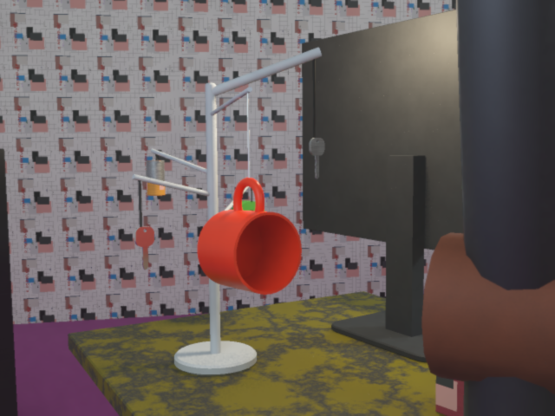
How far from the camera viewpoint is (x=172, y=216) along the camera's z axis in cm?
398.3

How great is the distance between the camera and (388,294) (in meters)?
1.011

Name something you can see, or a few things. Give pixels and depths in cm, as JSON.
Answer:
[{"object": "key", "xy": [316, 151], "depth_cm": 87.3}]

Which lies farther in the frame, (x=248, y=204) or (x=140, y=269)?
(x=140, y=269)

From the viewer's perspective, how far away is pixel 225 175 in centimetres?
402.0

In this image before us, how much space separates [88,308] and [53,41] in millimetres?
1587

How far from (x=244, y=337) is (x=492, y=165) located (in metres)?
0.729

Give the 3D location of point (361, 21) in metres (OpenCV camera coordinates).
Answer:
(0.523, -1.168, 4.086)

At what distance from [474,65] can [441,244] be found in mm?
110

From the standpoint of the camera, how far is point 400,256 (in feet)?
3.230

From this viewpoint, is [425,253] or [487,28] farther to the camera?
[425,253]

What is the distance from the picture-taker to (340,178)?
1128 mm

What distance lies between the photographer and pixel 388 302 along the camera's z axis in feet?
3.322

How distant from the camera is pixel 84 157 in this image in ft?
12.650

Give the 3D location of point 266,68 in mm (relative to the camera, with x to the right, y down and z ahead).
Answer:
(-14, -184, 859)

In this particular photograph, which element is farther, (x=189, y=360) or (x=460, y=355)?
(x=189, y=360)

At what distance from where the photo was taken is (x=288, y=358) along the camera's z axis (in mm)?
915

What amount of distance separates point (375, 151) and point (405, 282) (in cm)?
21.9
